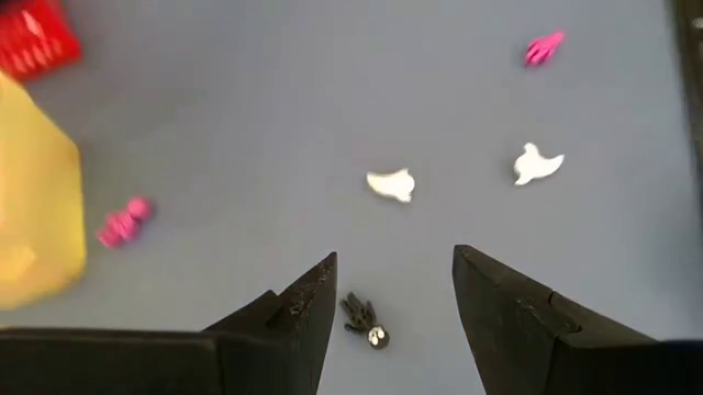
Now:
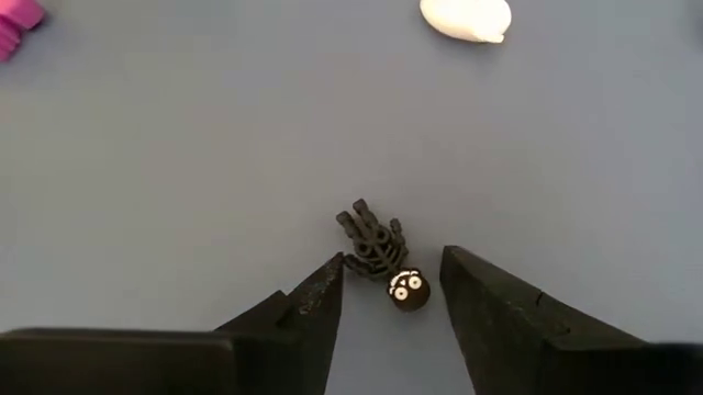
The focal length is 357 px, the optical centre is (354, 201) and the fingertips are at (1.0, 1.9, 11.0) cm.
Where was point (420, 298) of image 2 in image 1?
[384, 342]
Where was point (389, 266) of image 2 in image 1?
[367, 327]
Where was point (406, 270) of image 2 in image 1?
[376, 326]
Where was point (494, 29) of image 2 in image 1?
[406, 194]
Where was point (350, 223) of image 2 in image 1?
[346, 306]
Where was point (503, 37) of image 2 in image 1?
[410, 197]
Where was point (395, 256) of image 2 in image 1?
[370, 321]
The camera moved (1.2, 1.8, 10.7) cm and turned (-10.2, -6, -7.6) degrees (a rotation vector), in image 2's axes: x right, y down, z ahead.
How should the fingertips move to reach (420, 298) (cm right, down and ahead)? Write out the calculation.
Same point in image 1: (384, 342)
Lens distortion: small, but the point shifts too little to triangulate reliably
Depth ≈ 9.5 cm
Right of the camera = (x - centre x) × depth / focal length = (420 - 354) × 9.5 / 357 = 1.8 cm
Down from the camera = (y - centre y) × depth / focal length = (298 - 201) × 9.5 / 357 = 2.6 cm
From the fingertips = (right, down, depth) - fingertips = (1.8, 2.6, 9.5) - (1.0, 1.9, 11.0) = (0.8, 0.7, -1.5) cm
Between the fingers? yes
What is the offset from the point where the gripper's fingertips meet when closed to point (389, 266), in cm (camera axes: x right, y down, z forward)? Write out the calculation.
Same point in image 1: (367, 327)
Lens distortion: small
Corrected for the turn = (367, 327) rotated by (10.2, 6, 7.6) degrees = (391, 263)
Shift in y = 263 - 266 = -3 px, too small to triangulate
Depth ≈ 9.8 cm
Right of the camera = (x - centre x) × depth / focal length = (389 - 354) × 9.8 / 357 = 1.0 cm
Down from the camera = (y - centre y) × depth / focal length = (266 - 201) × 9.8 / 357 = 1.8 cm
From the fingertips = (right, down, depth) - fingertips = (1.0, 1.8, 9.8) - (1.0, 1.9, 11.0) = (0.0, -0.1, -1.2) cm
Between the fingers? yes
